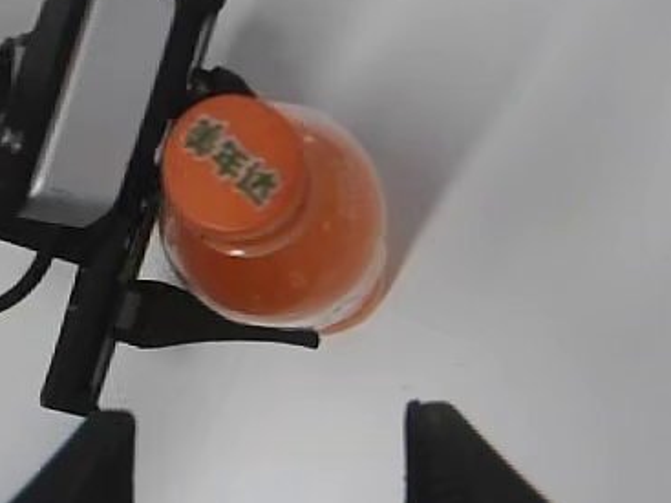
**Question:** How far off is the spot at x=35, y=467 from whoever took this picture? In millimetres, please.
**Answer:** 414 mm

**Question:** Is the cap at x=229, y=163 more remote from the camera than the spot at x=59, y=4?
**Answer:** nope

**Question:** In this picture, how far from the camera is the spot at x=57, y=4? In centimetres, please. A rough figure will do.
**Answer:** 23 cm

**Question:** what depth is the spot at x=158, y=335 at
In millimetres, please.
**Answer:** 305 mm

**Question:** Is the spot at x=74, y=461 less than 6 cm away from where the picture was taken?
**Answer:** nope

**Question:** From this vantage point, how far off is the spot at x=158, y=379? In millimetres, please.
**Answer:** 418 mm

